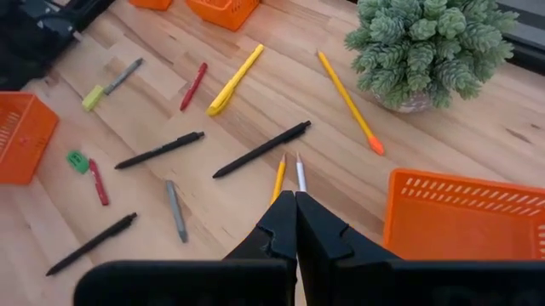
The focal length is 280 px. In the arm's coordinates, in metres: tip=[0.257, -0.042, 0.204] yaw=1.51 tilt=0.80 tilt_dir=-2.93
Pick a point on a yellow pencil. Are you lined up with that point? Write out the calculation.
Yellow pencil: at (373, 140)
Spot straight below the gripper: (334, 247)
Gap right in the image ≈ 0.057 m
Gap up in the image ≈ 0.119 m
Image right, in the arm's axes = (cos(yaw), sin(yaw)) = (cos(1.51), sin(1.51)) = (0.061, 0.998)
Image up, in the arm's axes = (-sin(yaw), cos(yaw)) = (-0.998, 0.061)
Move = gap right × image right + gap up × image up = 0.057 × (0.061, 0.998) + 0.119 × (-0.998, 0.061) = (-0.115, 0.064) m
Target = tip + move = (0.257, -0.042) + (-0.115, 0.064) = (0.142, 0.022) m
Distance to move = √((-0.115)² + 0.064²) = 0.132 m
Lined up (within 0.02 m)? 0.132 ≥ 0.02, so no
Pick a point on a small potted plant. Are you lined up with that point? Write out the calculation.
Small potted plant: at (430, 45)
Spot straight below the gripper: (334, 247)
Gap right in the image ≈ 0.103 m
Gap up in the image ≈ 0.154 m
Image right, in the arm's axes = (cos(yaw), sin(yaw)) = (cos(1.51), sin(1.51)) = (0.061, 0.998)
Image up, in the arm's axes = (-sin(yaw), cos(yaw)) = (-0.998, 0.061)
Move = gap right × image right + gap up × image up = 0.103 × (0.061, 0.998) + 0.154 × (-0.998, 0.061) = (-0.147, 0.112) m
Target = tip + move = (0.257, -0.042) + (-0.147, 0.112) = (0.110, 0.070) m
Distance to move = √((-0.147)² + 0.112²) = 0.185 m
Lined up (within 0.02 m)? 0.185 ≥ 0.02, so no
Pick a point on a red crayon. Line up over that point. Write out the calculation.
Red crayon: at (203, 68)
Spot straight below the gripper: (334, 247)
Gap right in the image ≈ -0.178 m
Gap up in the image ≈ 0.274 m
Image right, in the arm's axes = (cos(yaw), sin(yaw)) = (cos(1.51), sin(1.51)) = (0.061, 0.998)
Image up, in the arm's axes = (-sin(yaw), cos(yaw)) = (-0.998, 0.061)
Move = gap right × image right + gap up × image up = -0.178 × (0.061, 0.998) + 0.274 × (-0.998, 0.061) = (-0.284, -0.161) m
Target = tip + move = (0.257, -0.042) + (-0.284, -0.161) = (-0.027, -0.203) m
Distance to move = √((-0.284)² + (-0.161)²) = 0.326 m
Lined up already (within 0.02 m)? 0.326 ≥ 0.02, so no
